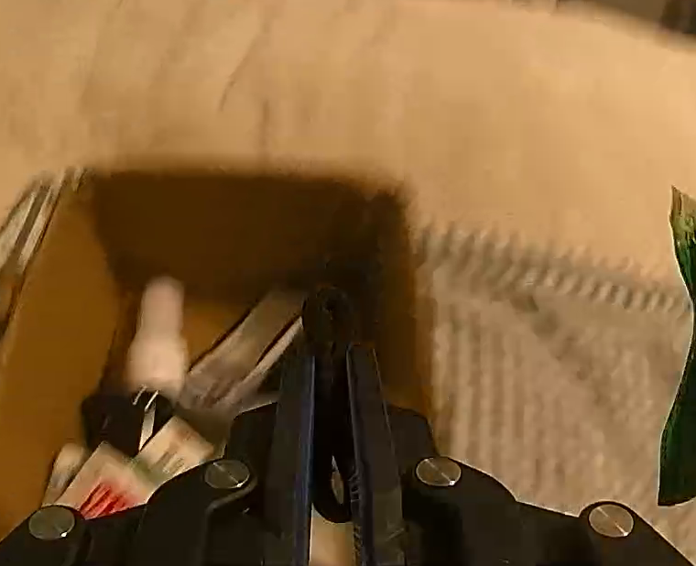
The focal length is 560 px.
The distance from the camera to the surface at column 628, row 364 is 444mm.
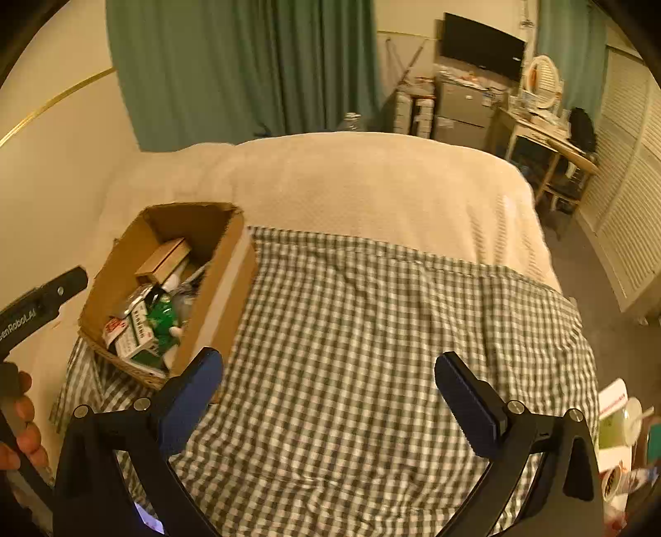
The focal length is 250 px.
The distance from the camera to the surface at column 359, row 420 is 288mm.
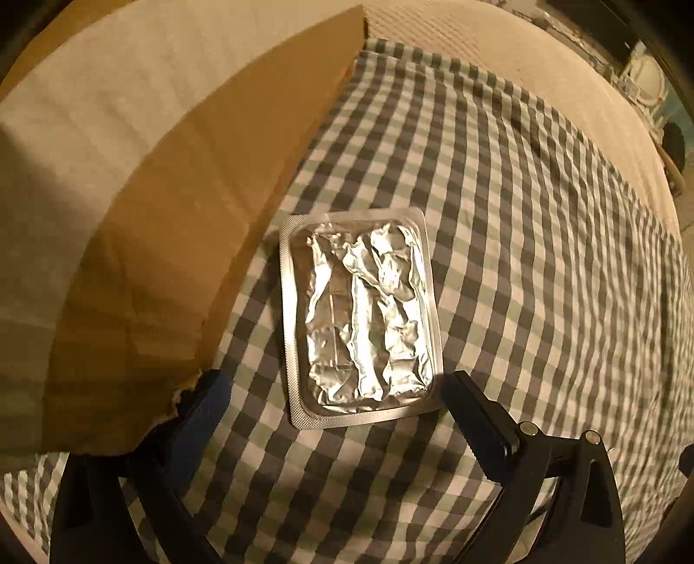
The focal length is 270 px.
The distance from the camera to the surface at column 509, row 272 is 116mm.
